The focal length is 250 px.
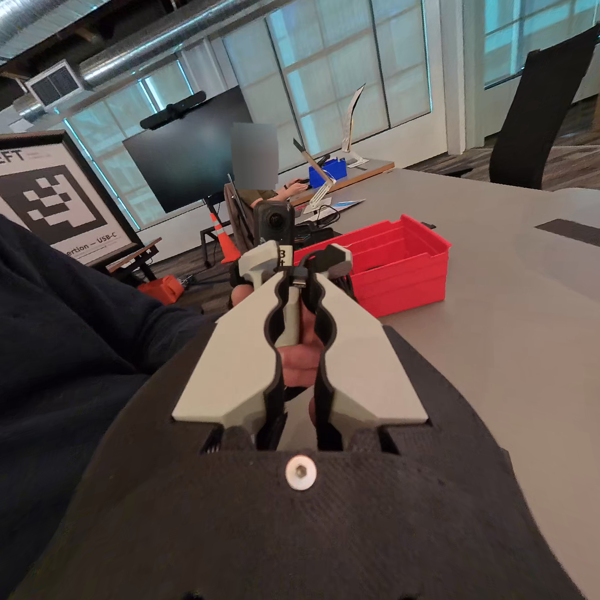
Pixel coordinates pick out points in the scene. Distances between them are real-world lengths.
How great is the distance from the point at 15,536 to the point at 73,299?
235 millimetres

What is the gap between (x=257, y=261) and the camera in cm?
15.3

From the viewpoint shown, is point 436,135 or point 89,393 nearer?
point 89,393

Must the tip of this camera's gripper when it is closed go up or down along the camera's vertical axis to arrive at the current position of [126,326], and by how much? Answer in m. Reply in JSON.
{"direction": "down", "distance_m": 0.052}

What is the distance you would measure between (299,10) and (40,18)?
10.622ft

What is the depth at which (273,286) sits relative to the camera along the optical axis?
117mm

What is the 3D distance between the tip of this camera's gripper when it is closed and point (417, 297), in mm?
335

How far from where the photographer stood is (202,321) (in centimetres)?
37.0

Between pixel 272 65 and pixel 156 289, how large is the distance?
3.956m

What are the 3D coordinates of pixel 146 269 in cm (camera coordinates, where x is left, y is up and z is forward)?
(190.5, 38.2, 312.2)

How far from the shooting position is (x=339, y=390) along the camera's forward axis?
0.230 feet

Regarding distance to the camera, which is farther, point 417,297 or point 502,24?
point 502,24

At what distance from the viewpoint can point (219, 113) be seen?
308.9 cm

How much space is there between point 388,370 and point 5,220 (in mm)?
444

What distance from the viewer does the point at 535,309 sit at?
0.349 meters

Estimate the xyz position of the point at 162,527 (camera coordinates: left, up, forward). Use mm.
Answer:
(23, -38, 43)

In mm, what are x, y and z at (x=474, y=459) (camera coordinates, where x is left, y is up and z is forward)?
(-39, -35, 56)

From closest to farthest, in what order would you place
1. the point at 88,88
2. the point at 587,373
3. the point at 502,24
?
1. the point at 587,373
2. the point at 88,88
3. the point at 502,24

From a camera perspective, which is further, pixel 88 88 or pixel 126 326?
pixel 88 88

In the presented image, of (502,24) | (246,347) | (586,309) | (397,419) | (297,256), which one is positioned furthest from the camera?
(502,24)

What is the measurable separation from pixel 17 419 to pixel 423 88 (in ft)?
19.137

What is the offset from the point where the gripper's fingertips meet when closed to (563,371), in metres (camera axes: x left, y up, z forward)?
(-0.283, -0.092, 0.118)

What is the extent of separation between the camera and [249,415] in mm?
67

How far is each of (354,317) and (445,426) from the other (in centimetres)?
4.6

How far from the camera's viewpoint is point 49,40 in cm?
299.2

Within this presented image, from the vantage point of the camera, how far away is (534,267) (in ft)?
1.378

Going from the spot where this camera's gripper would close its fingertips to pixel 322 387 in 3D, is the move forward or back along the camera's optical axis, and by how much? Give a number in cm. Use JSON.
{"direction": "back", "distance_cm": 7.9}
